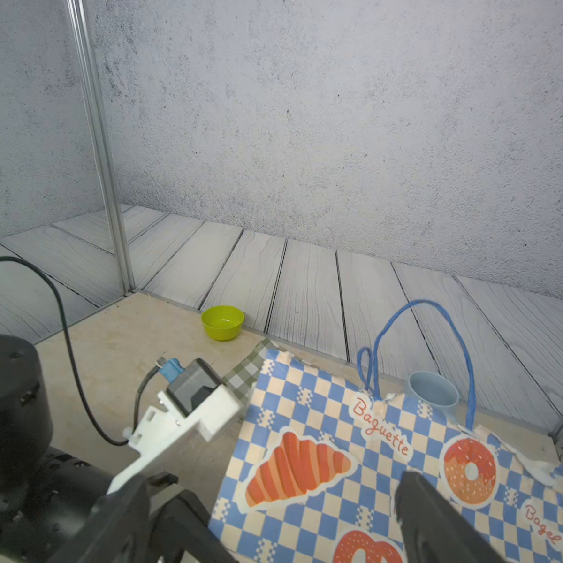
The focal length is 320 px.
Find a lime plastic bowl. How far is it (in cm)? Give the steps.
Location: (222, 319)
Opposite edges: (202, 323), (242, 323)
Apparent size = 242 − 202 = 40 px
True size ≈ 10.1 cm
Depth = focal length × true size ÷ apparent size = 320 × 10.1 ÷ 40 = 80.8 cm
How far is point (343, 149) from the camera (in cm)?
62.3
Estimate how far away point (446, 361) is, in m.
0.64
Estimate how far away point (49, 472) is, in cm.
19.1
